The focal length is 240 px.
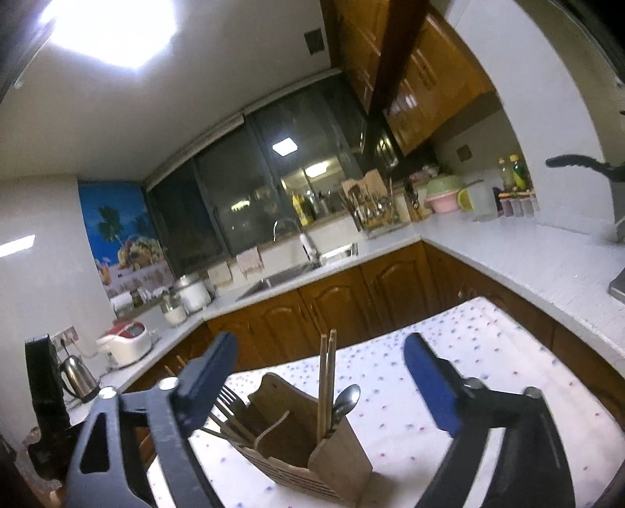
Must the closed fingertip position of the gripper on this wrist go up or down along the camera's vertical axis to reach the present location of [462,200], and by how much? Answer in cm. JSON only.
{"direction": "up", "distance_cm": 32.8}

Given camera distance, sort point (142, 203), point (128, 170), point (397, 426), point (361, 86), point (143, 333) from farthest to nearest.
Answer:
point (142, 203) → point (128, 170) → point (361, 86) → point (143, 333) → point (397, 426)

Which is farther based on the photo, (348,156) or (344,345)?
(348,156)

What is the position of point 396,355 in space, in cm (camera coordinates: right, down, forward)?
(16.0, 17.6, 45.0)

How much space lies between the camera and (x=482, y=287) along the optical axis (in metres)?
0.576

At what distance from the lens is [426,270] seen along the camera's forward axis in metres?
1.176

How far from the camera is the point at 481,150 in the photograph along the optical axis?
3.238ft

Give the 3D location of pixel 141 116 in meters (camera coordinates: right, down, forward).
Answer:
(-1.232, -1.062, 1.088)

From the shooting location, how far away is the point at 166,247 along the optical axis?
6.908ft

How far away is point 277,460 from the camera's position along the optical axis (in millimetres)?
181

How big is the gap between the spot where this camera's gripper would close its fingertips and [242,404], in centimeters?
21.3

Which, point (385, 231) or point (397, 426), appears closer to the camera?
point (397, 426)

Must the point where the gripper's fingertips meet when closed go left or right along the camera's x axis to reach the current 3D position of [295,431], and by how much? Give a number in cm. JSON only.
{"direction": "left", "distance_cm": 2.6}

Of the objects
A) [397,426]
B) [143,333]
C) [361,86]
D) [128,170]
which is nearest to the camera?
[397,426]

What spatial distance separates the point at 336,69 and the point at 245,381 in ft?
7.321

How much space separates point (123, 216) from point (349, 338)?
2184 millimetres

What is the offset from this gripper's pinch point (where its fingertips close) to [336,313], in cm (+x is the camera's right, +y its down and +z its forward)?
(10.3, 21.3, 117.4)

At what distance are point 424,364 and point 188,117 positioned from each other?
2.127 meters

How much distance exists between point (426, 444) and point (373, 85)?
157.3cm

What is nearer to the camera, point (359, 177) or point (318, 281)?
point (318, 281)

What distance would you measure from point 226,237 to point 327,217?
3.179ft

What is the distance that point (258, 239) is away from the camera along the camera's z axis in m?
2.003

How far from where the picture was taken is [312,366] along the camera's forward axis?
1.777 ft

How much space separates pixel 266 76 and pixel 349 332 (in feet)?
6.298

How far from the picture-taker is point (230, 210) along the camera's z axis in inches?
78.64

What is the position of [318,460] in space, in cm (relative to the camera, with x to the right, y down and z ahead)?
(0.1, 16.2, 15.6)

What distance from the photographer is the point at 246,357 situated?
147.2 centimetres
